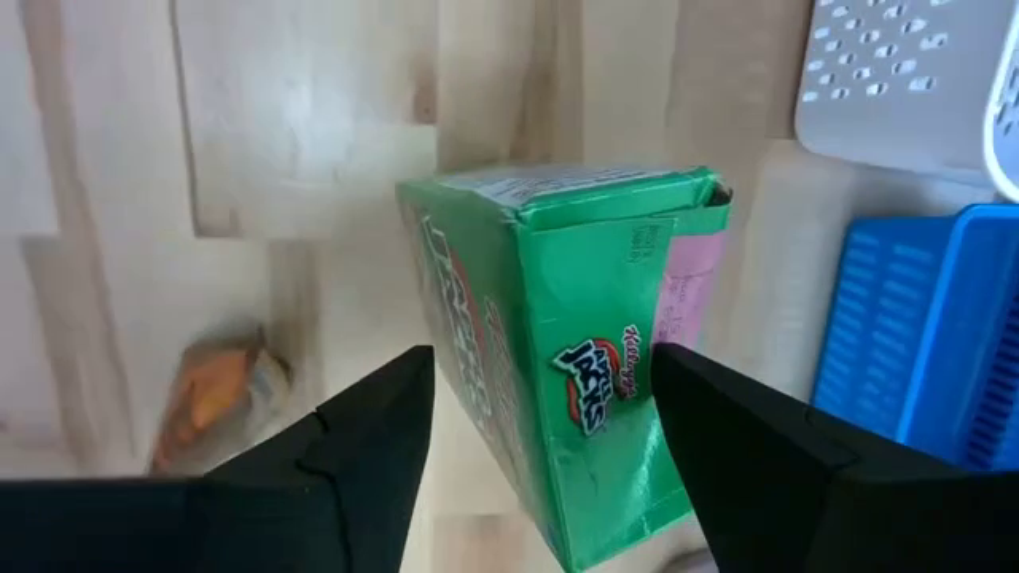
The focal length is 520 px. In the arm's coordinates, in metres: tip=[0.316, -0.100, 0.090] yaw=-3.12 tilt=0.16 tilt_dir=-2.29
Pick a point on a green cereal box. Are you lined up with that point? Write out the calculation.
Green cereal box: at (556, 382)
Going straight down, the gripper lands at: (557, 370)
Error right in the picture ≈ -0.003 m
Error up in the picture ≈ 0.005 m, after correcting for the viewing angle (in raw pixels, the point is below the landing spot)
Picture right, in the arm's axes = (cos(yaw), sin(yaw)) = (cos(-3.12), sin(-3.12)) = (-1.000, -0.022)
Picture up, in the arm's axes = (-sin(yaw), cos(yaw)) = (0.022, -1.000)
Move = error right * picture right + error up * picture up = -0.003 * (-1.000, -0.022) + 0.005 * (0.022, -1.000) = (0.003, -0.005) m
Goal = tip + move = (0.316, -0.100) + (0.003, -0.005) = (0.319, -0.105) m
Distance to move = sqrt(0.003^2 + (-0.005)^2) = 0.006 m
Lined up (within 0.02 m)? 0.006 < 0.02, so yes
